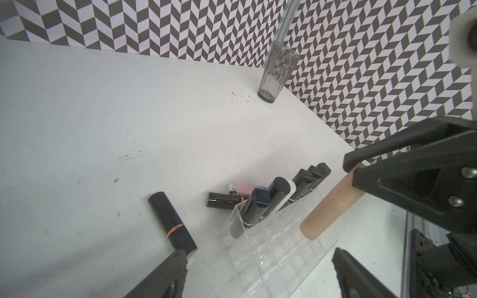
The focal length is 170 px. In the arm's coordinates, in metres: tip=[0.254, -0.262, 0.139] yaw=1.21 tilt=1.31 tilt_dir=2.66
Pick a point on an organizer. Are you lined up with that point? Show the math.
Organizer: at (281, 260)
Spot straight below the gripper: below the image
Error right in the image ≈ 0.096 m
Error up in the image ≈ 0.046 m
Image right, in the arm's axes = (cos(yaw), sin(yaw)) = (cos(1.21), sin(1.21)) = (0.353, 0.936)
Image up, in the arm's axes = (-sin(yaw), cos(yaw)) = (-0.936, 0.353)
Move = error right × image right + error up × image up = 0.096 × (0.353, 0.936) + 0.046 × (-0.936, 0.353) = (-0.009, 0.106) m
Target = tip + move = (0.254, -0.262) + (-0.009, 0.106) = (0.245, -0.156) m
Length of the move = √((-0.009)² + 0.106²) = 0.106 m
Lined up (within 0.02 m)? 0.106 ≥ 0.02, so no
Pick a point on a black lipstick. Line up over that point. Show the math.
Black lipstick: at (171, 222)
Spot straight below the gripper: below the image
Error right in the image ≈ -0.056 m
Error up in the image ≈ 0.061 m
Image right, in the arm's axes = (cos(yaw), sin(yaw)) = (cos(1.21), sin(1.21)) = (0.353, 0.936)
Image up, in the arm's axes = (-sin(yaw), cos(yaw)) = (-0.936, 0.353)
Move = error right × image right + error up × image up = -0.056 × (0.353, 0.936) + 0.061 × (-0.936, 0.353) = (-0.077, -0.031) m
Target = tip + move = (0.254, -0.262) + (-0.077, -0.031) = (0.177, -0.293) m
Length of the move = √((-0.077)² + (-0.031)²) = 0.083 m
Lined up already (within 0.02 m)? 0.083 ≥ 0.02, so no
